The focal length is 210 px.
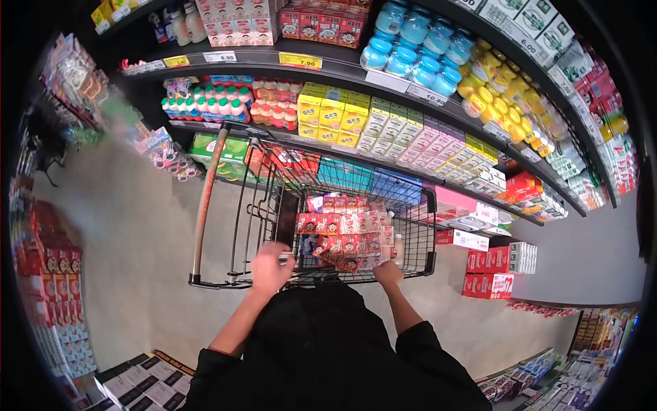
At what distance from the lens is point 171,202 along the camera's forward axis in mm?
1181

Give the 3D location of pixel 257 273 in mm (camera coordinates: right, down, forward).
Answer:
(-155, 137, 412)

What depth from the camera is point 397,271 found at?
1.914ft

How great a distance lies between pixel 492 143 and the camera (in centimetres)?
40.6

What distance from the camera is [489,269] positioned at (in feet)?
3.48

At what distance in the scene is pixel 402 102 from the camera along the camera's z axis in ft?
1.36

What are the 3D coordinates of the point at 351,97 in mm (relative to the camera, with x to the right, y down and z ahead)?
(56, -309, 527)

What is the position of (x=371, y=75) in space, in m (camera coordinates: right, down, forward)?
(0.083, -0.273, 0.363)

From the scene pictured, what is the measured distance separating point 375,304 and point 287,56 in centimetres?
133.1

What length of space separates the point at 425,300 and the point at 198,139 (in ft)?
5.55

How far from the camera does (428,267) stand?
25.66 inches

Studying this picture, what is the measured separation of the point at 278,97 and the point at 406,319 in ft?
2.45

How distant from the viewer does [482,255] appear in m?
1.19

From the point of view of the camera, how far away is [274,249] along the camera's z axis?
442 millimetres

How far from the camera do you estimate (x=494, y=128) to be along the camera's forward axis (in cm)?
37.2

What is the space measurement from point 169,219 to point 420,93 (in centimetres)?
156.7
